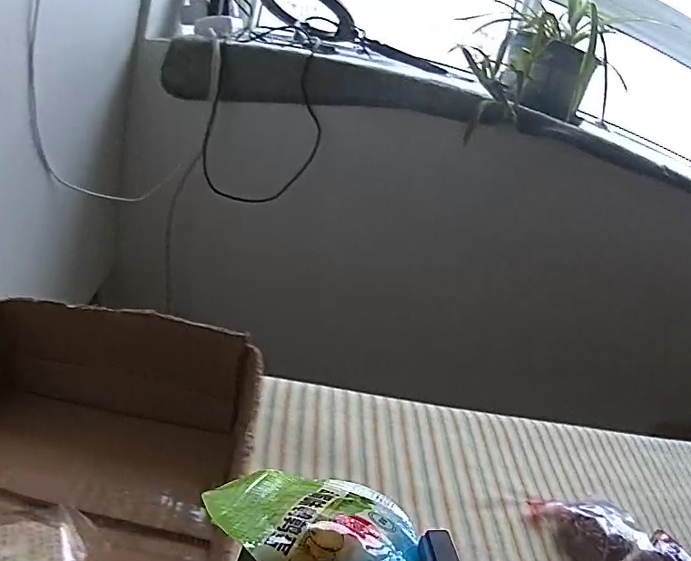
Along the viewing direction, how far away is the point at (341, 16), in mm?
1157
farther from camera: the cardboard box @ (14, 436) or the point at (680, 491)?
point at (680, 491)
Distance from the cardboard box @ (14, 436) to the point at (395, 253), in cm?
55.4
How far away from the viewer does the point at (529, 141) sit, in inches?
27.1
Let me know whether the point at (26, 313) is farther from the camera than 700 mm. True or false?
False.
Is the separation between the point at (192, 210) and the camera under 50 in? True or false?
True.
